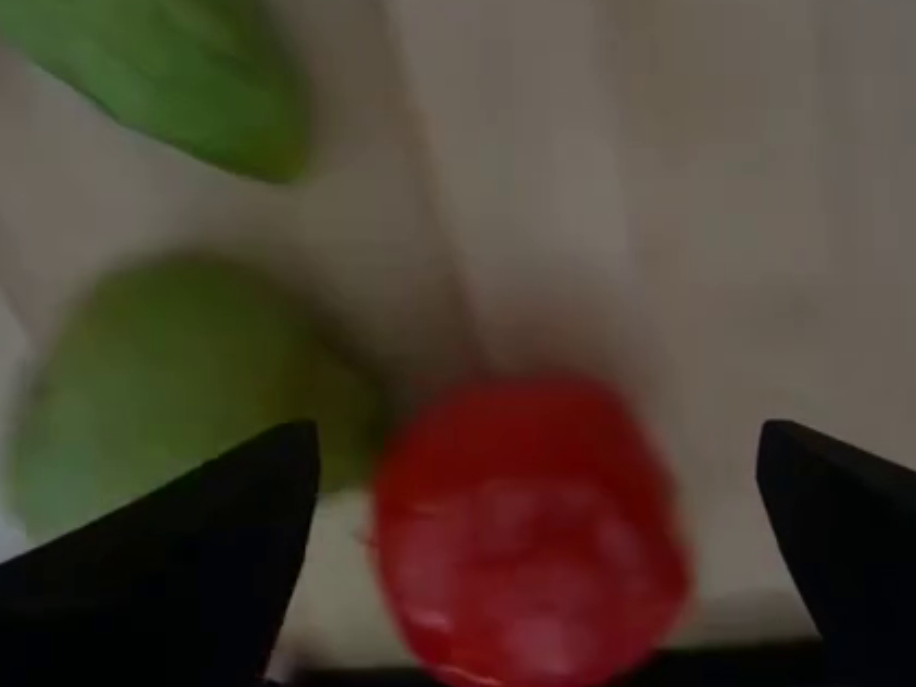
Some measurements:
### How much space is there between your fingertips and the green pear near (190,360)?
The straight-line distance between the gripper tips and the green pear near (190,360) is 0.098 m.

